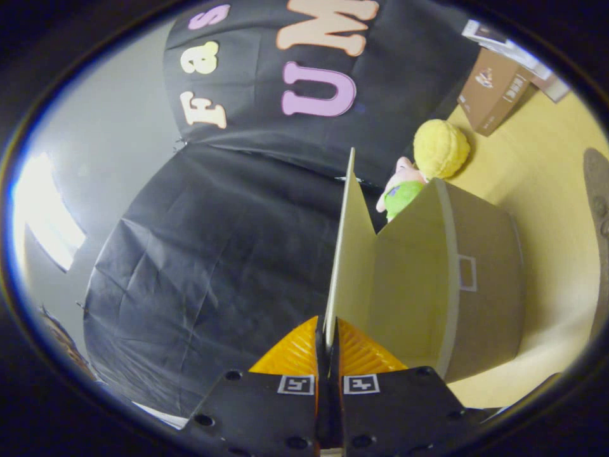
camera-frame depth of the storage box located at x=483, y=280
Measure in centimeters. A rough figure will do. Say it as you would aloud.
fourteen centimetres
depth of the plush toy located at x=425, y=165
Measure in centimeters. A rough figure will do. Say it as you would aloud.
forty centimetres
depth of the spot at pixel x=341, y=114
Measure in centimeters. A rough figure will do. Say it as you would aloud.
seventy-three centimetres
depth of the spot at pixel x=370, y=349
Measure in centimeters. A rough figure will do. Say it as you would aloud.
nine centimetres
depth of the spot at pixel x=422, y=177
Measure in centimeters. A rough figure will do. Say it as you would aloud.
forty-eight centimetres
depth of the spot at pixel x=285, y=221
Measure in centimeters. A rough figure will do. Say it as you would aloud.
eighty-four centimetres
